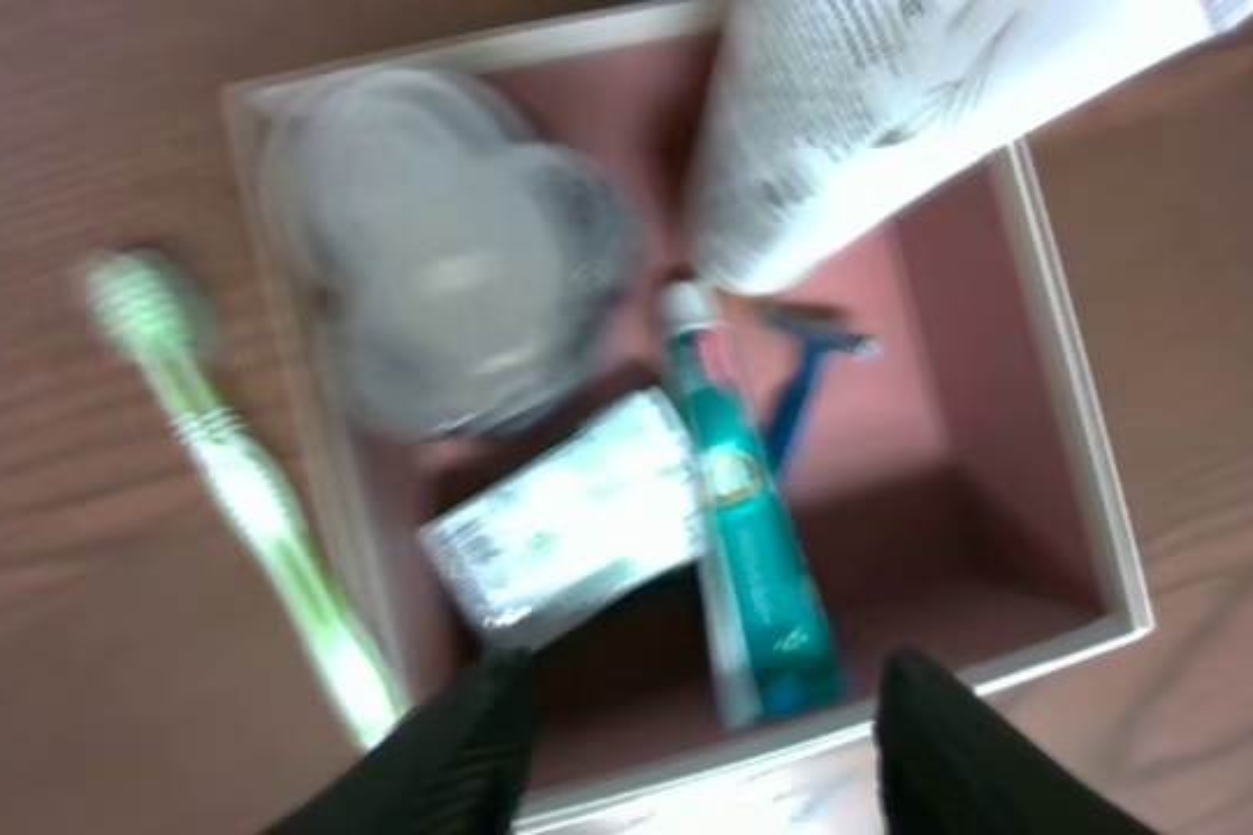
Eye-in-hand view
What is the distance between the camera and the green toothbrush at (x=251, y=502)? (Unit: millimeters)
Looks like 256 mm.
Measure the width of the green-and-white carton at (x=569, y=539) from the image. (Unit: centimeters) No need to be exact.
Something like 5 cm.
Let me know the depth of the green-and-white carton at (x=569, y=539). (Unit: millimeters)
Roughly 246 mm from the viewpoint.
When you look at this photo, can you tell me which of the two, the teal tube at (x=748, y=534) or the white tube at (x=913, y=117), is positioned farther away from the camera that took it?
Probably the teal tube.
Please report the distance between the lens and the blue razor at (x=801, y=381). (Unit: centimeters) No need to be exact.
28 cm.
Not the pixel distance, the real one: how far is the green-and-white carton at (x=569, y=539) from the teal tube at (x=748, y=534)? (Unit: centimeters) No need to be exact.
Around 6 cm, point to point.
